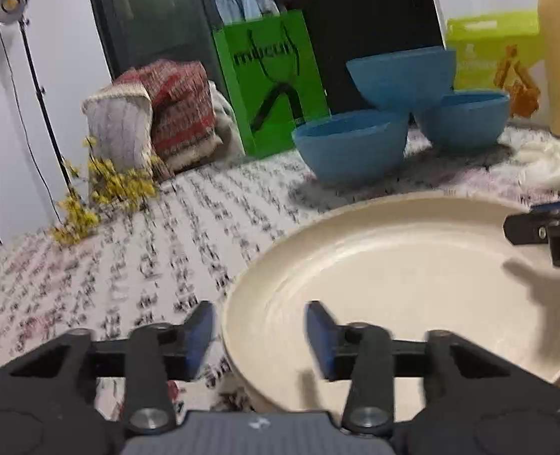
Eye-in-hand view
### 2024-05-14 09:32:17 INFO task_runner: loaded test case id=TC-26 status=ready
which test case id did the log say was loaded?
The log says test case TC-26 was loaded.

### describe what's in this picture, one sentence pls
Dark gripper fingers reach over a large cream dish on a flowery tablecloth, with blue bowls, a green bag-like item and a basket with a checked cloth behind.

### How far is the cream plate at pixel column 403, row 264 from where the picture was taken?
0.237 m

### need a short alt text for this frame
Gripper over dishes on a table

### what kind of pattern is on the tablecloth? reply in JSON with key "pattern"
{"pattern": "floral"}

